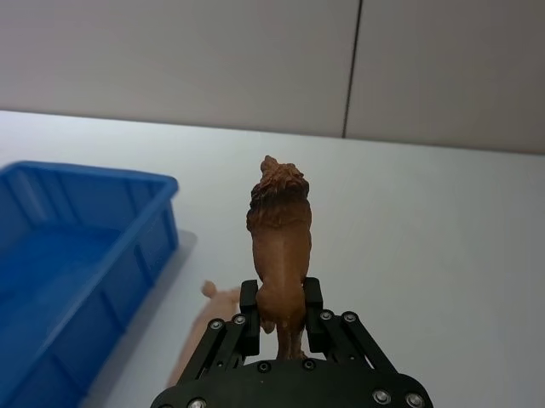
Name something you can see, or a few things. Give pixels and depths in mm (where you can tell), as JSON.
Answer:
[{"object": "box", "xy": [161, 182], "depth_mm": 304}, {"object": "held lion", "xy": [204, 327]}]

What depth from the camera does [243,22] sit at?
0.472m

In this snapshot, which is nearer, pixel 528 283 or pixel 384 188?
pixel 528 283

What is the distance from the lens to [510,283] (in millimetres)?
299

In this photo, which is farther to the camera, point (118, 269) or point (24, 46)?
point (24, 46)

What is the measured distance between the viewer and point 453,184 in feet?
1.411

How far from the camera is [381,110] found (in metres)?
0.506

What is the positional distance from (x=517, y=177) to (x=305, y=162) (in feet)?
0.927

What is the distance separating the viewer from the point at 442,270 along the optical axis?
0.312 meters

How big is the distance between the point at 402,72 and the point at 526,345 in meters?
0.365

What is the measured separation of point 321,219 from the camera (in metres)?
0.374

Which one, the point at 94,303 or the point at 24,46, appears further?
the point at 24,46

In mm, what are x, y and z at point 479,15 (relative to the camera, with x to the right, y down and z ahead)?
(258, -234, 411)

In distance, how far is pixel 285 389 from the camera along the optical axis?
0.331 feet

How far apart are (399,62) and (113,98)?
469mm

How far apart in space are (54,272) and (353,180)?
1.139 feet

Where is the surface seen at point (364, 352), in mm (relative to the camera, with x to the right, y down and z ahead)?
(35, 56, 125)

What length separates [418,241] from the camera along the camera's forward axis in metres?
0.344
